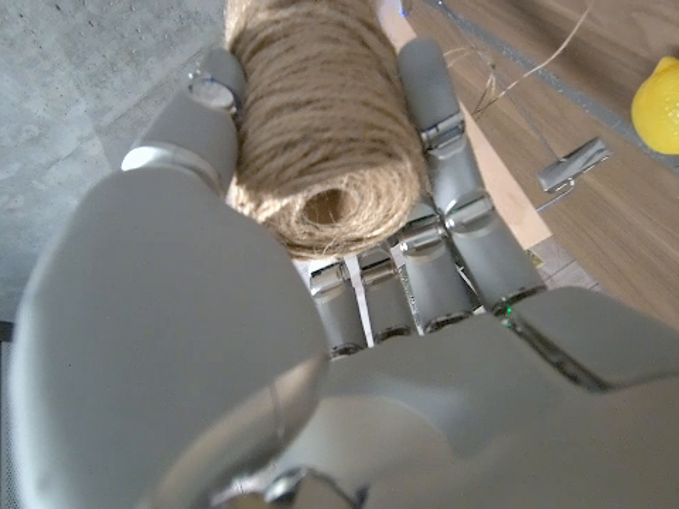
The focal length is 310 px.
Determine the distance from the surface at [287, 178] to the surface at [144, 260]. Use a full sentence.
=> A string stretched from the surface at [287, 178] to the surface at [144, 260] would measure 0.047 m.
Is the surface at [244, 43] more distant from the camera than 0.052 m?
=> yep
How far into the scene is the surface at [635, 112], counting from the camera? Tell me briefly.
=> The depth at the surface at [635, 112] is 0.310 m.
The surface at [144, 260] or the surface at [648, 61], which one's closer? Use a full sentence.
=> Checking the surface at [648, 61] against the surface at [144, 260], the one with less depth is the surface at [144, 260].
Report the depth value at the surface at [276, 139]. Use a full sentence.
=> The surface at [276, 139] has a depth from the camera of 0.088 m.
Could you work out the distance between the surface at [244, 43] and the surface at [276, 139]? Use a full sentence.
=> The distance of the surface at [244, 43] from the surface at [276, 139] is about 0.039 m.
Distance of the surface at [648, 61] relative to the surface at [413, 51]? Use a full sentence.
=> The surface at [413, 51] and the surface at [648, 61] sit about 0.369 m from each other.
